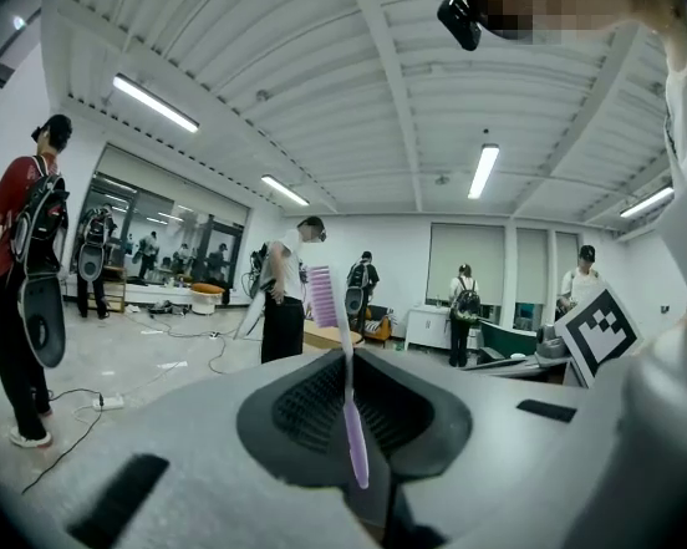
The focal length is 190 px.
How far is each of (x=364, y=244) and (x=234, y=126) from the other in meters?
3.218

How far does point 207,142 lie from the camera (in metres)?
2.147

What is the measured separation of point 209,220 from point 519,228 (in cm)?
652.9

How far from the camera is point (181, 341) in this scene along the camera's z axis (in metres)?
1.806

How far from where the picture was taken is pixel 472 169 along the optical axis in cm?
212.1

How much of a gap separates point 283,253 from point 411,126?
1.819m

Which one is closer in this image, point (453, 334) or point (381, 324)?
point (453, 334)

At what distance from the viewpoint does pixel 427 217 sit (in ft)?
11.937

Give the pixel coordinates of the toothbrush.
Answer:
[349,407]

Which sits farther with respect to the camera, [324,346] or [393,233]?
[393,233]

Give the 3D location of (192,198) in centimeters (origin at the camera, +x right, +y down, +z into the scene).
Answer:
(-313.1, -150.2, 306.9)

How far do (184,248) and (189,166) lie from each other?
165.7cm

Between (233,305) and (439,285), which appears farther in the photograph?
(233,305)

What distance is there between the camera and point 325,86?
1.279 m

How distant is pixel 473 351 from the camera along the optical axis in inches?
113.05

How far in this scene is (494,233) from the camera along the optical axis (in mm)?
3126

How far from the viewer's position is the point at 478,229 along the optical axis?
326.1 cm

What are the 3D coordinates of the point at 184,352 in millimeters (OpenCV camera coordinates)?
(-1702, 883, 1623)
